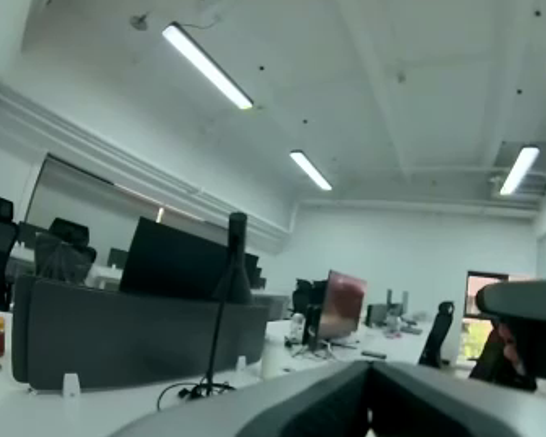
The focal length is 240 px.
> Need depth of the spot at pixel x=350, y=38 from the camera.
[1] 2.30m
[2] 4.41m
1
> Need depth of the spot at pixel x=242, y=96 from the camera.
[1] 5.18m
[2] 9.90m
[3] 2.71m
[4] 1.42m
3
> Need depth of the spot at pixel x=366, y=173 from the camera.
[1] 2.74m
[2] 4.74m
2
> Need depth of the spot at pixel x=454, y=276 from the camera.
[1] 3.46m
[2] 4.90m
1
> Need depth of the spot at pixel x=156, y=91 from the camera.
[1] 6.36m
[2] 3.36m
2
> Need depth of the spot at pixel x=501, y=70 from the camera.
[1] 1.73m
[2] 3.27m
1
